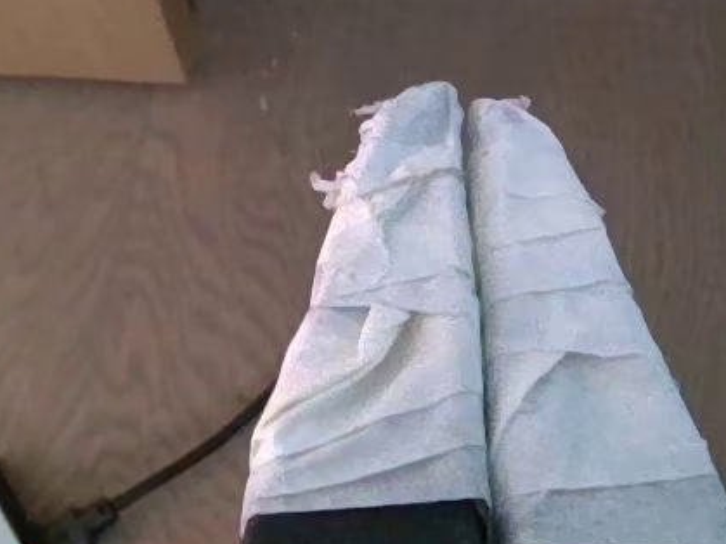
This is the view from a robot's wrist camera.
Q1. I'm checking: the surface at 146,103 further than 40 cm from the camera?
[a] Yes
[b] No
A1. a

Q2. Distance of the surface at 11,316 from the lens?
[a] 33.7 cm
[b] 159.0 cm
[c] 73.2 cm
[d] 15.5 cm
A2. c

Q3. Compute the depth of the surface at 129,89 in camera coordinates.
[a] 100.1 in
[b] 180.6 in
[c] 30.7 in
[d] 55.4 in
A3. c

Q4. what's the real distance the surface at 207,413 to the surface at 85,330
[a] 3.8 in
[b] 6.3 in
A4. a

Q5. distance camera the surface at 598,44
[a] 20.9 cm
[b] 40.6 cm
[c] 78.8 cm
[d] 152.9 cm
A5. c

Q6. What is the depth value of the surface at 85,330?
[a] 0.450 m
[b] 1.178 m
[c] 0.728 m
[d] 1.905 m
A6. c

